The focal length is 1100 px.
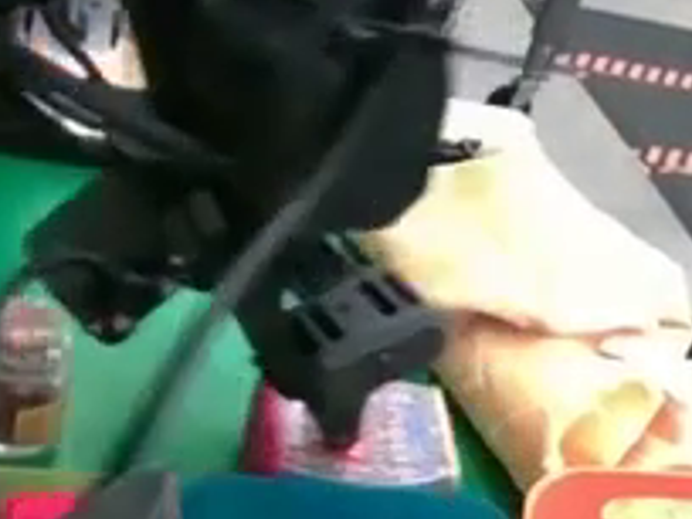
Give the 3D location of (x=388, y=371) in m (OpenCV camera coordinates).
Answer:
(0.014, 0.038, 0.364)

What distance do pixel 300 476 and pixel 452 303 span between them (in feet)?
0.632

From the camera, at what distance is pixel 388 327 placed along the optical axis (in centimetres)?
36.6

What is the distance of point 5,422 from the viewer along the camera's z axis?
1.457 ft

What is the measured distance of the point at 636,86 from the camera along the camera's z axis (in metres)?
3.321

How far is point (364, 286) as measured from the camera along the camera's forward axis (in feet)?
1.256

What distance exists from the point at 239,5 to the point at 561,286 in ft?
1.001

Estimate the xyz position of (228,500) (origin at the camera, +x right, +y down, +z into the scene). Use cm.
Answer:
(-4.2, 8.6, 38.8)

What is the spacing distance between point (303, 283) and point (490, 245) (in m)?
0.232

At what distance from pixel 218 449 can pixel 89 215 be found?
6.30 inches

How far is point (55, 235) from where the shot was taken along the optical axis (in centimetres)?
37.7

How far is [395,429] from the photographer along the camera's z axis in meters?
0.453

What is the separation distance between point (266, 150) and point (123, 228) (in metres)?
0.075

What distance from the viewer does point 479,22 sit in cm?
324.4

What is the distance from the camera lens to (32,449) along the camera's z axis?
45.6 cm

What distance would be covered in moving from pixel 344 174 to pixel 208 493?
14.1cm

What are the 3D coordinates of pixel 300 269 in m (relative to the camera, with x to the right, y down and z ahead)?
(-0.016, 0.004, 0.389)

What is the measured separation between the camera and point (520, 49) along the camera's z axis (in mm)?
3170
